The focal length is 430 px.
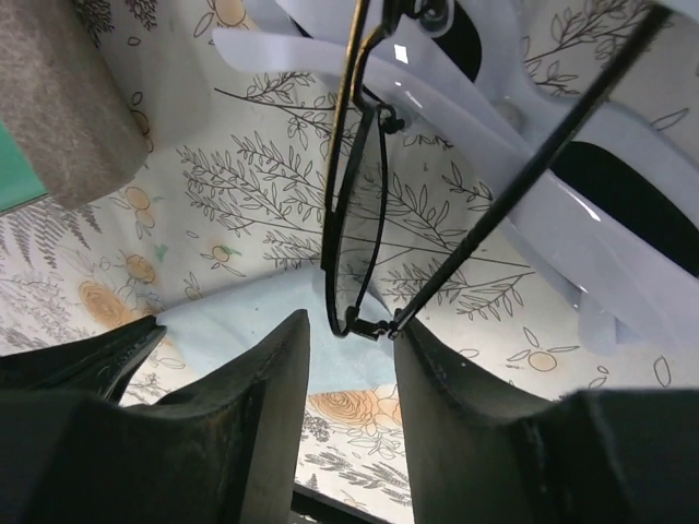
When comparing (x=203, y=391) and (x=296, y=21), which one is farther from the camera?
(x=296, y=21)

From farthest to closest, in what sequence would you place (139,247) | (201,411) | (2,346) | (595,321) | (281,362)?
(2,346) → (139,247) → (595,321) → (281,362) → (201,411)

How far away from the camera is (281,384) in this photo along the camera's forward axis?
9.4 centimetres

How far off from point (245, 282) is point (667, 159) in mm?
153

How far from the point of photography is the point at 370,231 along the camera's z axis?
0.472 feet

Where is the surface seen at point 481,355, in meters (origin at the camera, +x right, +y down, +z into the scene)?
(0.047, 0.033, 0.158)

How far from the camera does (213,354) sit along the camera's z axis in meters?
0.228

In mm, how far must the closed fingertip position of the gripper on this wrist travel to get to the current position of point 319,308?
30

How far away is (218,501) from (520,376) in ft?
0.412

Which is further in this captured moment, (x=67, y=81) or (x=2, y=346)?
(x=2, y=346)

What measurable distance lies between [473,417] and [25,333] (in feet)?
1.208

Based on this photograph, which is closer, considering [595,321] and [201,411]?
[201,411]

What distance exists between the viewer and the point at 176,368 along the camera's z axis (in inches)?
10.05

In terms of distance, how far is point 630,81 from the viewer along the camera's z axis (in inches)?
3.76

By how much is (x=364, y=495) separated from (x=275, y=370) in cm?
20.2

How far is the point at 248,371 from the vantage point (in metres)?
0.090

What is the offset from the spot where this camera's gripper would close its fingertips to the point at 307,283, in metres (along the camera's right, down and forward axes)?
(-0.017, -0.013, 0.022)

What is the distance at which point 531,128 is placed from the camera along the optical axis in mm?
109

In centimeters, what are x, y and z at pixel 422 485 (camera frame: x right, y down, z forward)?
(1.4, 4.6, 8.9)

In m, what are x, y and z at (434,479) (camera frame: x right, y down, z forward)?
(0.014, 0.038, 0.075)

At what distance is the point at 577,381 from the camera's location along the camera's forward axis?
0.148 meters

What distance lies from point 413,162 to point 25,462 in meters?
0.113

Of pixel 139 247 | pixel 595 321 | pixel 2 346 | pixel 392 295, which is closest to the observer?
pixel 595 321

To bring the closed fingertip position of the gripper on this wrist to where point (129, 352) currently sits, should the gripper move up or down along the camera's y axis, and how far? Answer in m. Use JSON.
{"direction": "down", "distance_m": 0.021}

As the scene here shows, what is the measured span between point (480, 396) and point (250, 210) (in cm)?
11.5

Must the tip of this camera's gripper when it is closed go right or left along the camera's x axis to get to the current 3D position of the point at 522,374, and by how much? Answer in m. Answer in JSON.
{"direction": "right", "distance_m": 0.064}

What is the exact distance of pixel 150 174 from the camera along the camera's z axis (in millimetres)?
171
